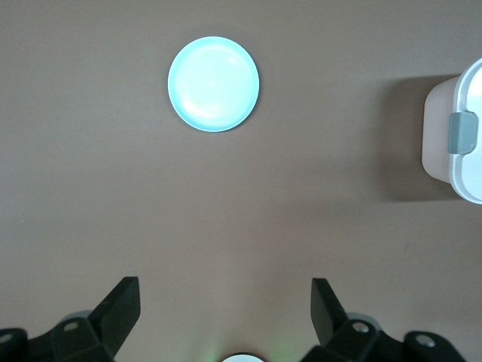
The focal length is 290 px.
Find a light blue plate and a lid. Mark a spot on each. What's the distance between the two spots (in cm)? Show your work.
Light blue plate: pixel (213, 81), depth ≈ 59.7 cm
Lid: pixel (464, 128), depth ≈ 45.0 cm
Offset in the image plane ≈ 42.4 cm
Depth offset = 59.7 - 45.0 = 14.7 cm
Total distance = √(offset in the image plane² + depth offset²) = √(42.4² + 14.7²) = 44.9 cm
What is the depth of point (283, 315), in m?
0.69
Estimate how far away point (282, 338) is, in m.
0.70
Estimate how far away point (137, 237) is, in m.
0.67
